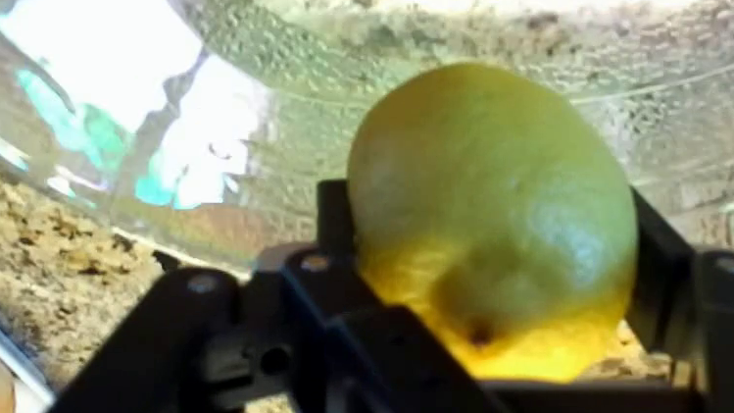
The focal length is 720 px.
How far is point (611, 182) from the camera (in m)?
0.133
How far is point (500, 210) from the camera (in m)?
0.125
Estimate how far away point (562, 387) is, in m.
0.096
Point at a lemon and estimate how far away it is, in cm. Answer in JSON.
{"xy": [492, 199], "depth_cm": 12.5}
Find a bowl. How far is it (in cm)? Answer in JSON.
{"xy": [161, 64], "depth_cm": 22.9}
